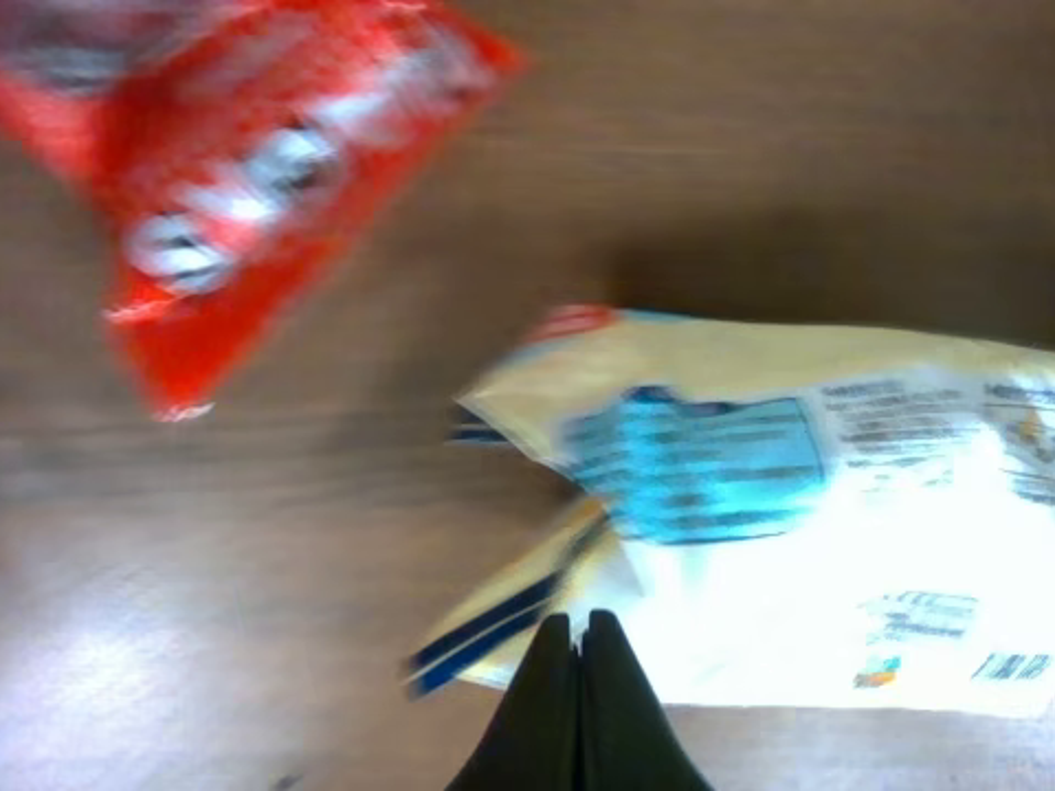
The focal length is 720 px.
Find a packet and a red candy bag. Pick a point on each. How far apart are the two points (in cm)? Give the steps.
Packet: at (889, 495), depth ≈ 16.7 cm
Red candy bag: at (240, 117), depth ≈ 15.3 cm
Difference across the image ≈ 16.8 cm
Depth difference = 16.7 - 15.3 = 1.4 cm
Total distance = sqrt(difference across the image^2 + depth difference^2) = sqrt(16.8^2 + 1.4^2) = 16.9 cm
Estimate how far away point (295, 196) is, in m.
0.158
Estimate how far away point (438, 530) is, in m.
0.227
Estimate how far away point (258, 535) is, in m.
0.227
